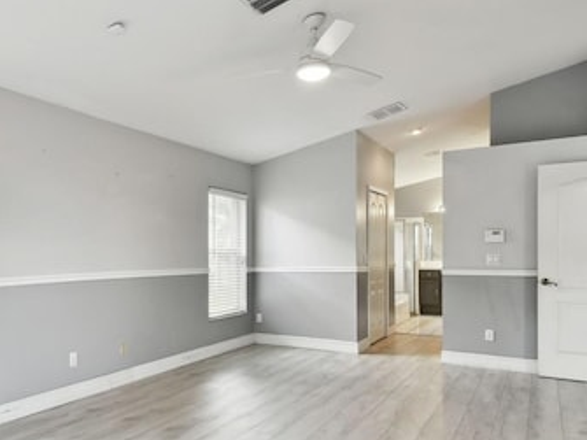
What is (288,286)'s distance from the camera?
692 centimetres

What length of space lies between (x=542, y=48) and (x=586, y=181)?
1.35 metres

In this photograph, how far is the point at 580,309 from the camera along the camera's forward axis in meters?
5.55

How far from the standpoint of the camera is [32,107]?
3777 mm

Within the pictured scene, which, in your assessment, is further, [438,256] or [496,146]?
[438,256]

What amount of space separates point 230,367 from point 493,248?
3.19 metres

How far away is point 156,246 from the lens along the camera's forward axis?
5214 millimetres

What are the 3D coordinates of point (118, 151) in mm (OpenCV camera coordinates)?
(-1694, -660, 4705)

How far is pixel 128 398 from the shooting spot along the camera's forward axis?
13.7 ft

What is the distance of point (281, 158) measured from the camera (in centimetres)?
705

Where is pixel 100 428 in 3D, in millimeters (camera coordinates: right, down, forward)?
(-1381, 1498, 3407)

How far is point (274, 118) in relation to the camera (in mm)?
5550

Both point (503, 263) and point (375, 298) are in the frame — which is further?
point (375, 298)

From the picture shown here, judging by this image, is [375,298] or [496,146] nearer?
[496,146]

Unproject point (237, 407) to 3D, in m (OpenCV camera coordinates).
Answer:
(-0.47, 1.54, 4.11)

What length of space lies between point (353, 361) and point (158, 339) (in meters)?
2.30

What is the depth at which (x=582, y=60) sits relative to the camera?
20.8ft

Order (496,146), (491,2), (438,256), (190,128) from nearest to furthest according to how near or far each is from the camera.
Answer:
(491,2), (190,128), (496,146), (438,256)

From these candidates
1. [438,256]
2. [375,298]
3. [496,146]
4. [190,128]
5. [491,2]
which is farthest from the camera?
[438,256]

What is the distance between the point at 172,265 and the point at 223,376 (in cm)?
130

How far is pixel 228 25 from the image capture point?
3.44 meters

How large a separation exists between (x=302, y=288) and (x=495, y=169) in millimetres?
2604

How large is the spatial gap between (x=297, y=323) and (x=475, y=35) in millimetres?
3891
